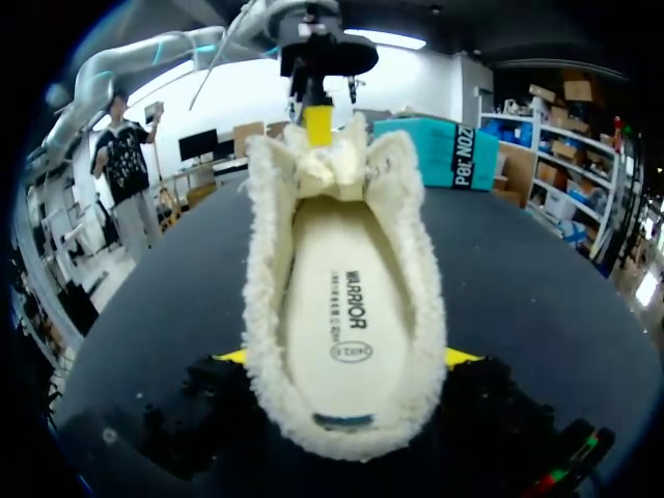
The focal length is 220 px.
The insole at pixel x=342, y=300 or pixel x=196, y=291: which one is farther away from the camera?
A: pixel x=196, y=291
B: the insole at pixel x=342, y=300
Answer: A
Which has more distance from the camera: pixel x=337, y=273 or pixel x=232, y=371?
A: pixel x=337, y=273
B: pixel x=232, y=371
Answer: A
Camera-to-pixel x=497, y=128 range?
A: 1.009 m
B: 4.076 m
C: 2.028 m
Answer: C
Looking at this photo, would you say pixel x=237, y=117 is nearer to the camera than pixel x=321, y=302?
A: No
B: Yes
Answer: A
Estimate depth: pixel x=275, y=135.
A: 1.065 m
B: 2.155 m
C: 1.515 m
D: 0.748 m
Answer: C
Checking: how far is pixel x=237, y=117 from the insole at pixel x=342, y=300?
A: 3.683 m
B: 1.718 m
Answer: A
